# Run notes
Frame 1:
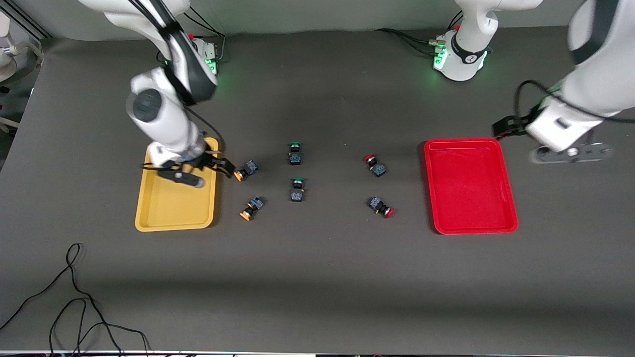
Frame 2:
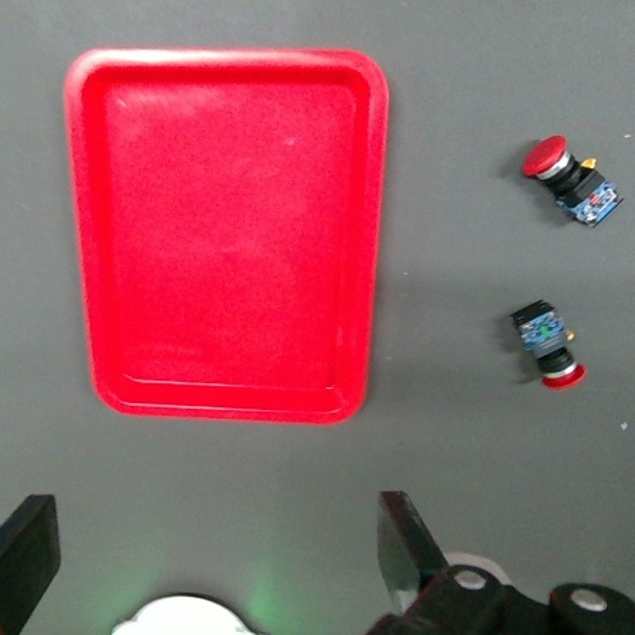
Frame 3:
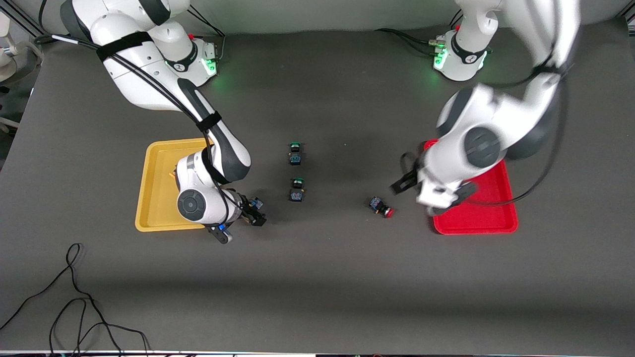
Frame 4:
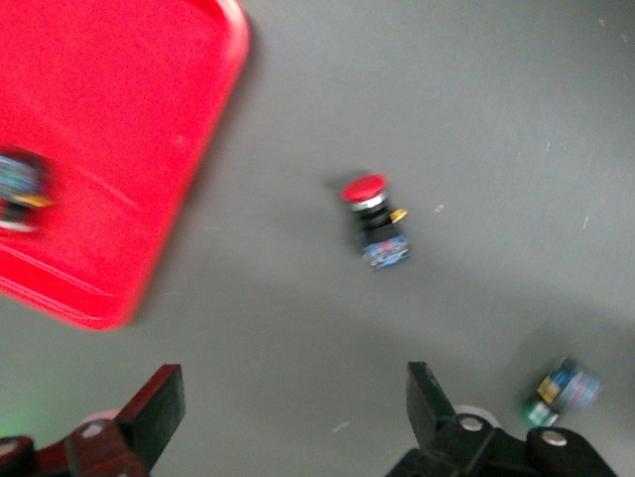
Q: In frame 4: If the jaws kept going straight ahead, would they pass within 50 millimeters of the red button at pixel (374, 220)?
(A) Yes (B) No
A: B
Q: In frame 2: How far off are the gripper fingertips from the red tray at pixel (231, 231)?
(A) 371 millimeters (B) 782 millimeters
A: A
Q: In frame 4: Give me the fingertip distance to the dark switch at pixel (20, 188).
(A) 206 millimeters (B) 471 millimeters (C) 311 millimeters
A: C
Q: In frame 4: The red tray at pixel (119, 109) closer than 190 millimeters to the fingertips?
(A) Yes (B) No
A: B
